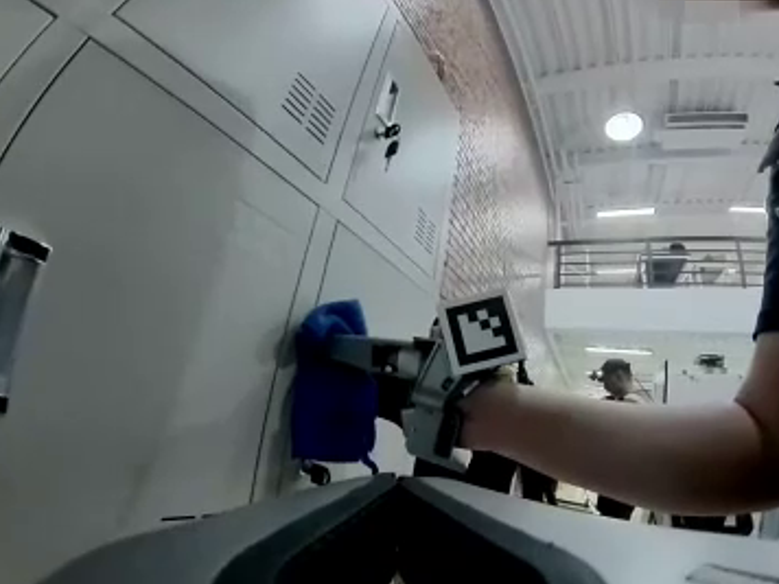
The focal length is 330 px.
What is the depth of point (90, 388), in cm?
16.7
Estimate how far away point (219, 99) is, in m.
0.236
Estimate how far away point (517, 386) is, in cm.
29.3
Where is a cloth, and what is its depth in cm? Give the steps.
Pixel: (333, 383)
Edge pixels: (333, 302), (333, 462)
Apparent size = 462 − 302 = 160 px
Physical size ≈ 16.3 cm
Depth = focal length × physical size ÷ apparent size = 330 × 16.3 ÷ 160 = 33.6 cm
